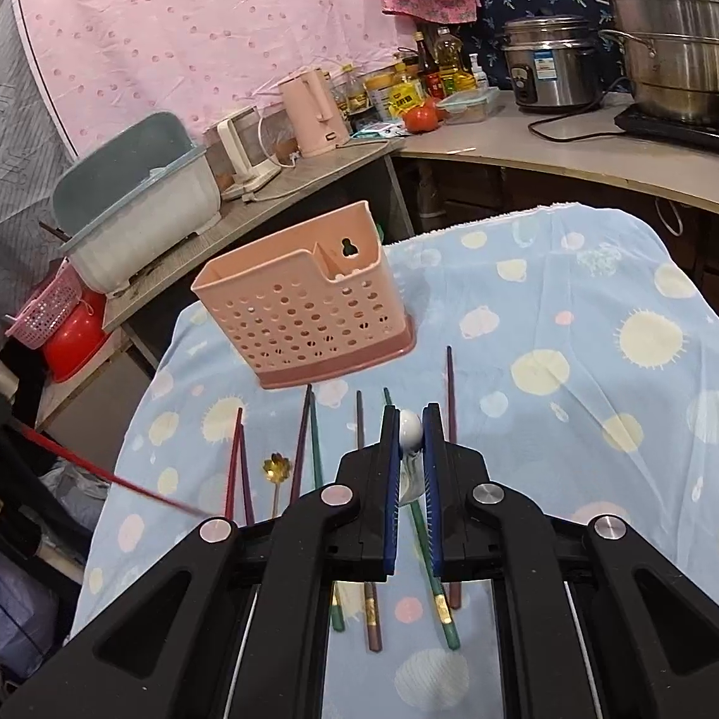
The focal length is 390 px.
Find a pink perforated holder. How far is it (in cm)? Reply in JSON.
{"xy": [309, 309], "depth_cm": 35.9}
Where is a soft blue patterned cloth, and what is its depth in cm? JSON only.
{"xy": [604, 389], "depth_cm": 29.4}
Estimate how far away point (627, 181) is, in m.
0.516
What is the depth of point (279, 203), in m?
0.770
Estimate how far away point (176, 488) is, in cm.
34.3
